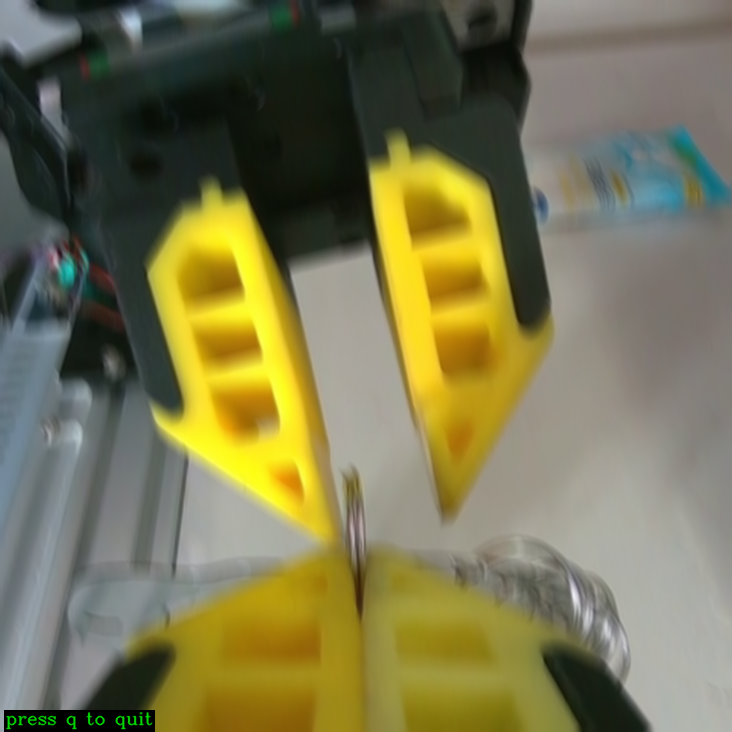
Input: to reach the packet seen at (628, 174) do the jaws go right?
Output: yes
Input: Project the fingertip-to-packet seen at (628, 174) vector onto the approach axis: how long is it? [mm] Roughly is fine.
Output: 365 millimetres
